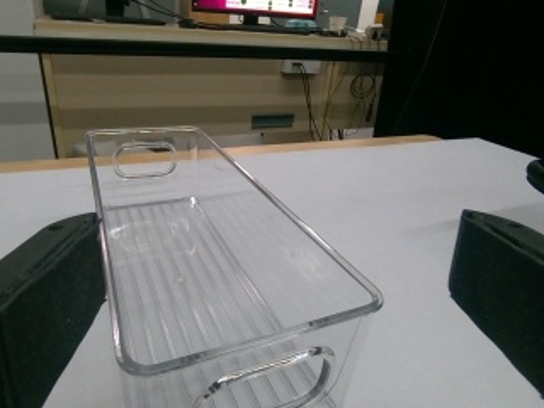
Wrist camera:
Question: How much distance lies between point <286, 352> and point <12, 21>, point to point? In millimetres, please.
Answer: They're about 1381mm apart.

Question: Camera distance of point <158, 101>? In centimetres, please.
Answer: Somewhere near 141.5cm.

